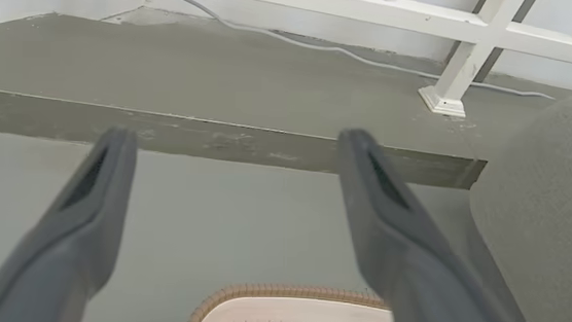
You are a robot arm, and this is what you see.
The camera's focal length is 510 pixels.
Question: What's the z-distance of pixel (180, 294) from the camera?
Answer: About 0.609 m from the camera.

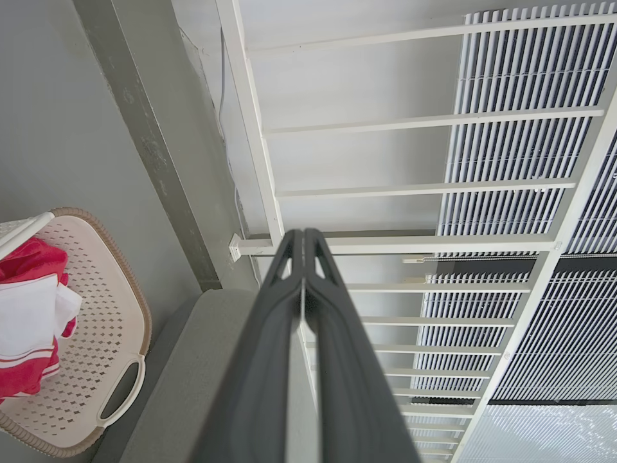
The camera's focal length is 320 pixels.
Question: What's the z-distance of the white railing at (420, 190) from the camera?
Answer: About 0.857 m from the camera.

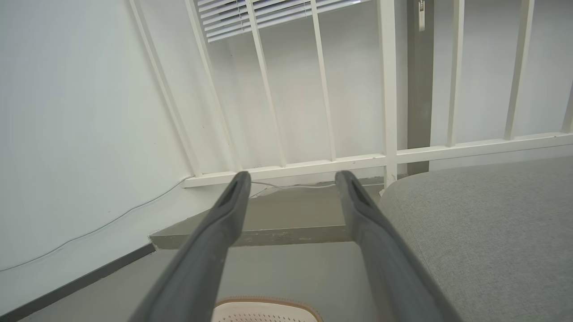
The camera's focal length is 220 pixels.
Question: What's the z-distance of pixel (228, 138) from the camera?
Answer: About 0.862 m from the camera.

